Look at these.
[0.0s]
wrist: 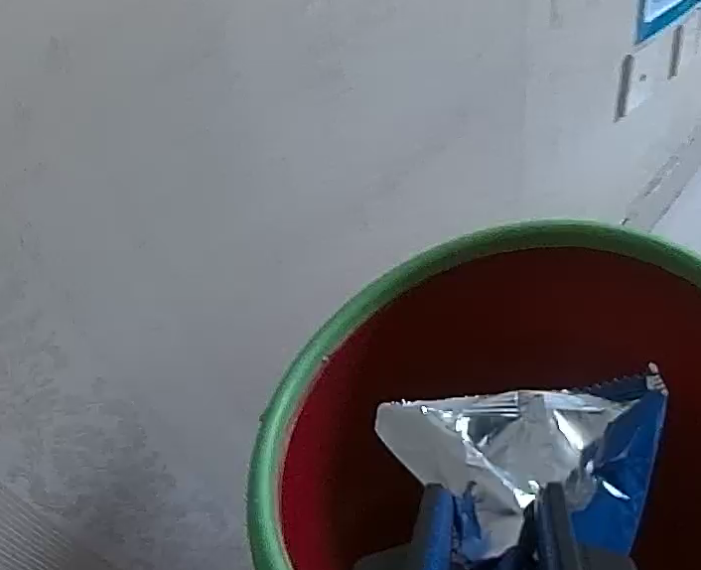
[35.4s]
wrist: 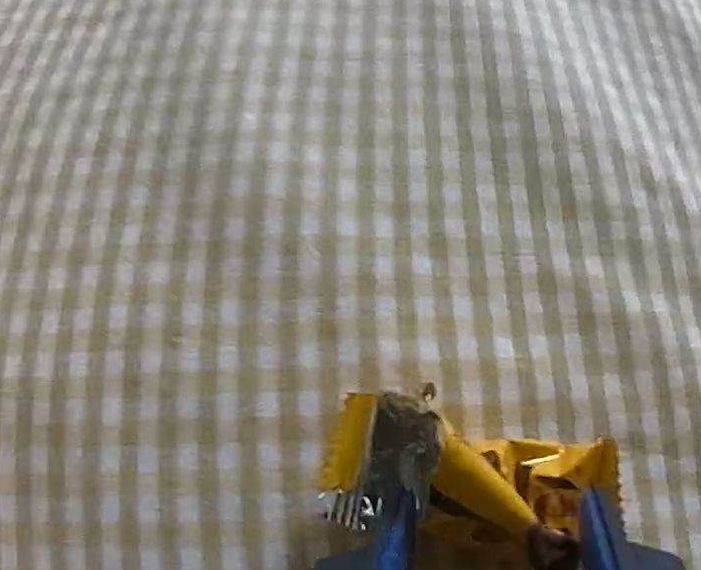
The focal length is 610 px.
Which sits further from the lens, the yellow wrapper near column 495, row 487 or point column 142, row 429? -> Point column 142, row 429.
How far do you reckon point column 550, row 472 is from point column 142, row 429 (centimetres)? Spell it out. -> Ten centimetres.
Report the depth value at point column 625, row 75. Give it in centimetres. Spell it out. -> Twenty centimetres.
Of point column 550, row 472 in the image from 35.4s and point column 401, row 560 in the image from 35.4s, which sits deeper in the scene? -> Point column 550, row 472 in the image from 35.4s.
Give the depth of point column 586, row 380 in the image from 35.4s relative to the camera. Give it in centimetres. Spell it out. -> Fifteen centimetres.
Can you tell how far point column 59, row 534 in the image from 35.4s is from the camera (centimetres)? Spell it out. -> Thirteen centimetres.
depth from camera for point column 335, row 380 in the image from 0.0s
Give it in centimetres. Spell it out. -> Twenty-nine centimetres.
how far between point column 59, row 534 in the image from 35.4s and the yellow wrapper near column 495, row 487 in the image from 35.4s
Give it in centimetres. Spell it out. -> Eleven centimetres.
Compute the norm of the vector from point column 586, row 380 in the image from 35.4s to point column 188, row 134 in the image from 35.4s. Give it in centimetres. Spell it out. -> Thirteen centimetres.
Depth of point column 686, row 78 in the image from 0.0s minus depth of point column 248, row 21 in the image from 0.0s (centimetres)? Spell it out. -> Fifty-three centimetres.
